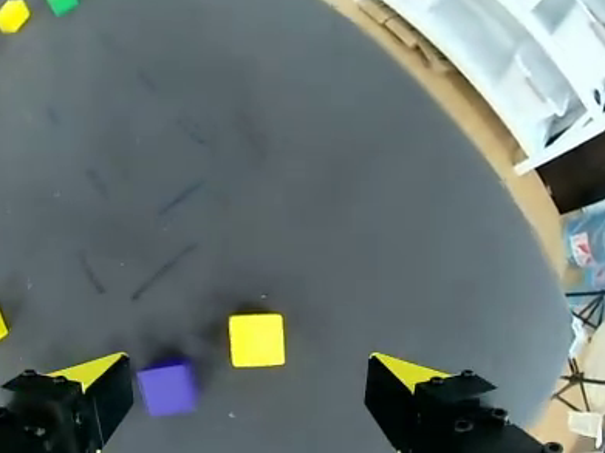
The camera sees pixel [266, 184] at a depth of 23.8 cm.
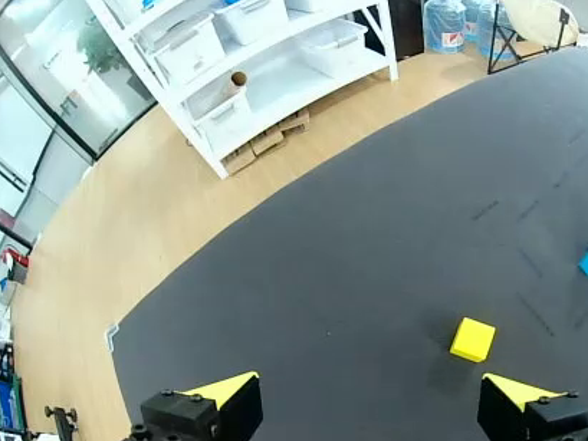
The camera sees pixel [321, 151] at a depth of 147.4 cm.
